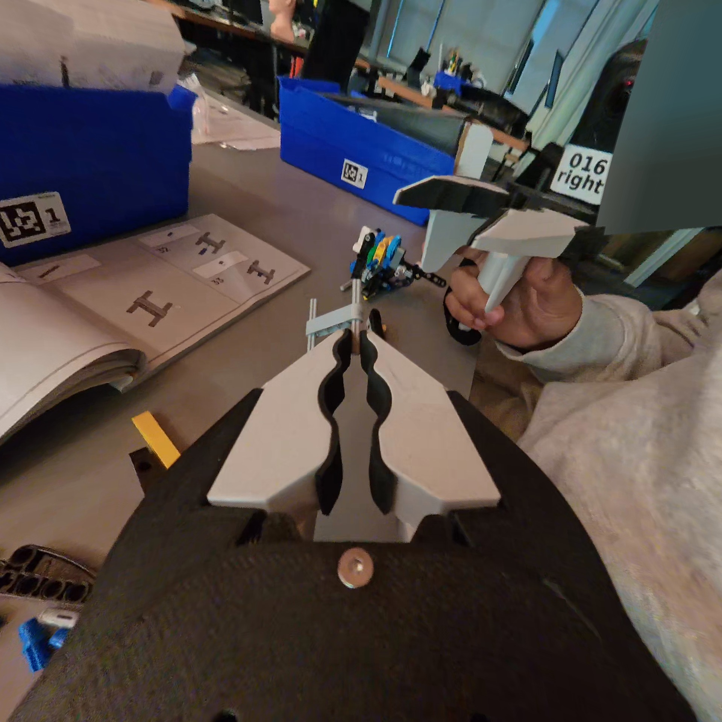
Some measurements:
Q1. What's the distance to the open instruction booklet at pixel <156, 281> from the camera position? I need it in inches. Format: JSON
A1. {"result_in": 9.2}

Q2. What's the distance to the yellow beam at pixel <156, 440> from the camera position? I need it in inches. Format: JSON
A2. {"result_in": 6.1}

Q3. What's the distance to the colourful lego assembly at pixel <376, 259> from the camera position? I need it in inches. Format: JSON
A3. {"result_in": 11.5}

